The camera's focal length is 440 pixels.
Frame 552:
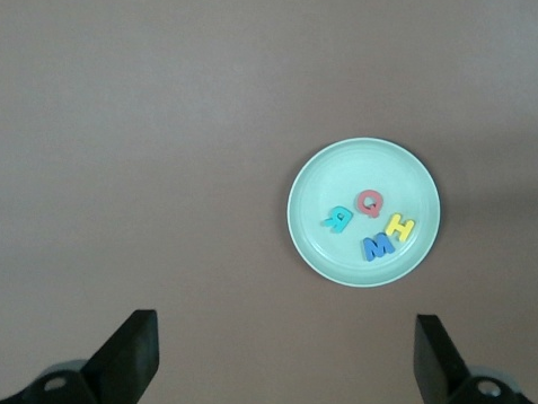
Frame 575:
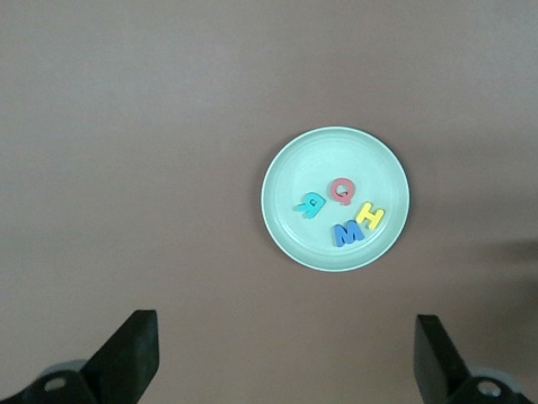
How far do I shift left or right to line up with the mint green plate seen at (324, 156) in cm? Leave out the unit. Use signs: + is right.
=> +2.2
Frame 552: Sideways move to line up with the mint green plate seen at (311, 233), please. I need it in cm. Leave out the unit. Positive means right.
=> +0.6
